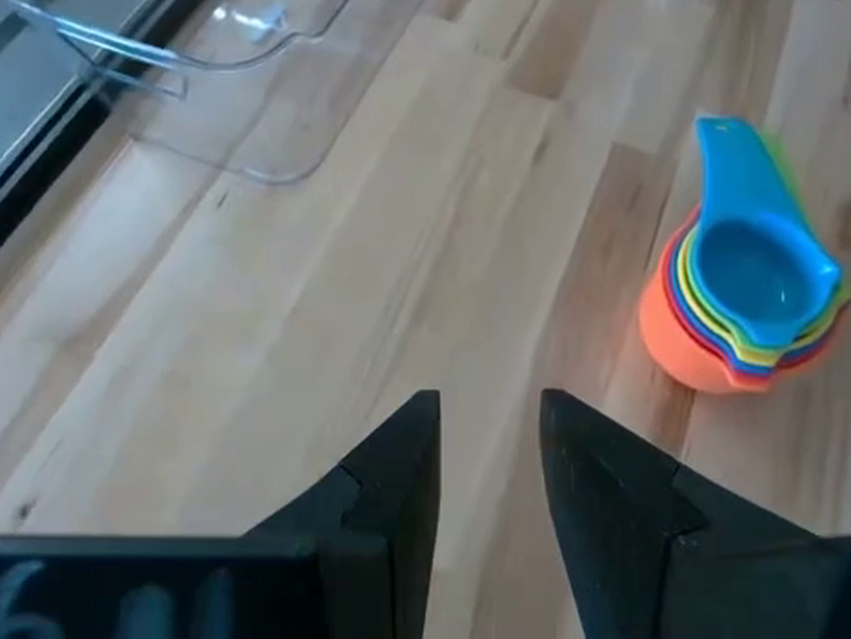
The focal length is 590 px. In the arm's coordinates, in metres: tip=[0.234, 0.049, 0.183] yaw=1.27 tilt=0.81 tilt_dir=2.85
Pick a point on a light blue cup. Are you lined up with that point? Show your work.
Light blue cup: at (764, 266)
Where the gripper would land if lowered straight down: (471, 538)
Gap right in the picture ≈ 0.143 m
Gap up in the picture ≈ 0.117 m
Picture right, in the arm's axes = (cos(yaw), sin(yaw)) = (cos(1.27), sin(1.27)) = (0.296, 0.955)
Picture up, in the arm's axes = (-sin(yaw), cos(yaw)) = (-0.955, 0.296)
Move = gap right × picture right + gap up × picture up = 0.143 × (0.296, 0.955) + 0.117 × (-0.955, 0.296) = (-0.069, 0.171) m
Target = tip + move = (0.234, 0.049) + (-0.069, 0.171) = (0.165, 0.220) m
Distance to move = √((-0.069)² + 0.171²) = 0.184 m
Lined up (within 0.02 m)? 0.184 ≥ 0.02, so no
